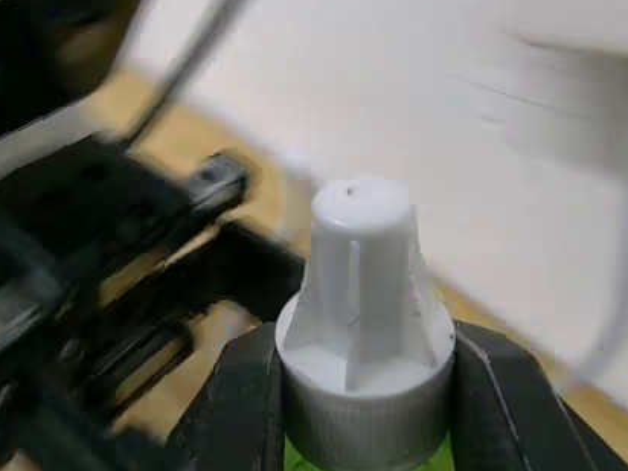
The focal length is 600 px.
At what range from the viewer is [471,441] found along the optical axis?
0.253ft

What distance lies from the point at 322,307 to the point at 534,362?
1.13 inches

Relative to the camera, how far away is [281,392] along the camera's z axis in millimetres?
80

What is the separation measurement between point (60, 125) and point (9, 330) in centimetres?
4.7

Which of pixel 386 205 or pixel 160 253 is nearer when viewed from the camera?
pixel 386 205

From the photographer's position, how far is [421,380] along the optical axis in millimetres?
80

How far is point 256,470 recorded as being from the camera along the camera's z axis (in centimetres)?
6.1

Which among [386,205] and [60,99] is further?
[60,99]

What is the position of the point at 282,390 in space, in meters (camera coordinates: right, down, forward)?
(-0.004, 0.022, 0.082)

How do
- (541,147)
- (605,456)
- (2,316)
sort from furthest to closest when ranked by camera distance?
(541,147) > (2,316) > (605,456)

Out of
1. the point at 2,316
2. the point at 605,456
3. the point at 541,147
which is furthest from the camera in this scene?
the point at 541,147

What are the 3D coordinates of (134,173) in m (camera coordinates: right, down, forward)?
(-0.041, -0.014, 0.138)

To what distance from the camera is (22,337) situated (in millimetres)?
113

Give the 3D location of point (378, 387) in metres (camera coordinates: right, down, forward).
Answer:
(0.009, 0.020, 0.078)

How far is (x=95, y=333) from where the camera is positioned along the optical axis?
0.133 metres

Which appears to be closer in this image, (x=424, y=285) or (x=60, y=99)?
(x=424, y=285)

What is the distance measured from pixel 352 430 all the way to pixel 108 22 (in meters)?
0.080

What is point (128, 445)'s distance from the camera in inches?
4.22

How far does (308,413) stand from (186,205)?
0.072m

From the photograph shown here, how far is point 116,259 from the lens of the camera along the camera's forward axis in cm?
12.4

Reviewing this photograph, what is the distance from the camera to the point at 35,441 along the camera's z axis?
11.2 centimetres

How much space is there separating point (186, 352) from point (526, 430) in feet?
0.354

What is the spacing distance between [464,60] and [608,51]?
0.109 m
